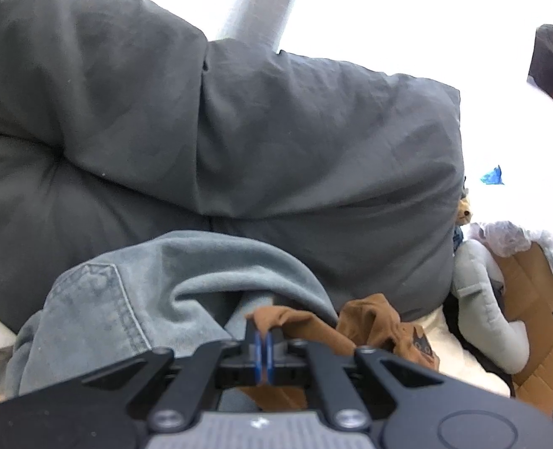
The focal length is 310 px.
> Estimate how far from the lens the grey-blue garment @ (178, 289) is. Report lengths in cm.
20.4 centimetres
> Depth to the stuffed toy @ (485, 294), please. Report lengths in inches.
17.6 inches
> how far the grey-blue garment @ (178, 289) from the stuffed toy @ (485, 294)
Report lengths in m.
0.505 metres
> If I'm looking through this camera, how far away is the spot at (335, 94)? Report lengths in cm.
34.6 centimetres
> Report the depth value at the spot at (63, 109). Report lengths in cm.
21.9 centimetres
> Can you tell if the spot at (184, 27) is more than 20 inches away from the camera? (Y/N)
N
